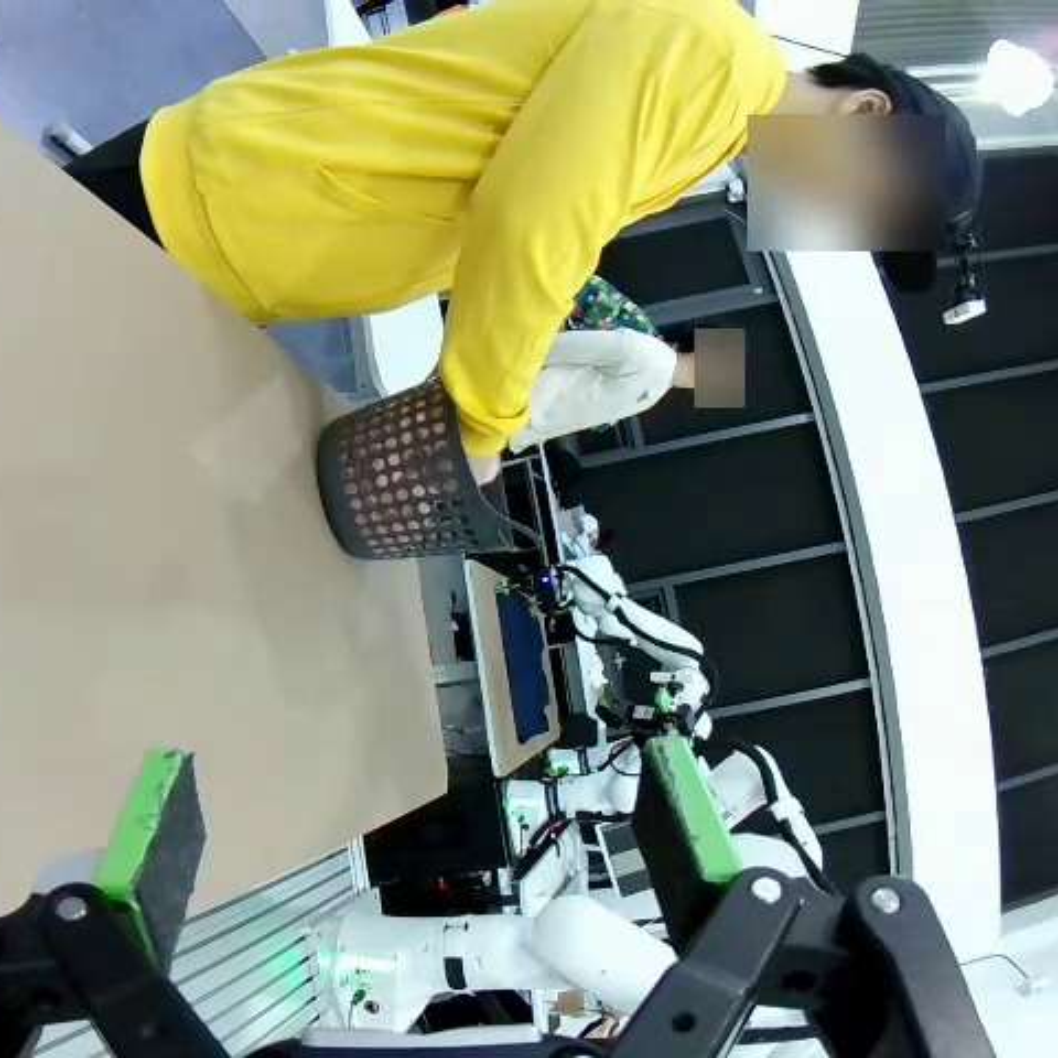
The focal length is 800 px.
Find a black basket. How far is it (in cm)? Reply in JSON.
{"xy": [404, 497], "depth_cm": 92.6}
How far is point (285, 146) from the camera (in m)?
0.717
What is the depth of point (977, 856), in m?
3.090
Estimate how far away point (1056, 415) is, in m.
3.210
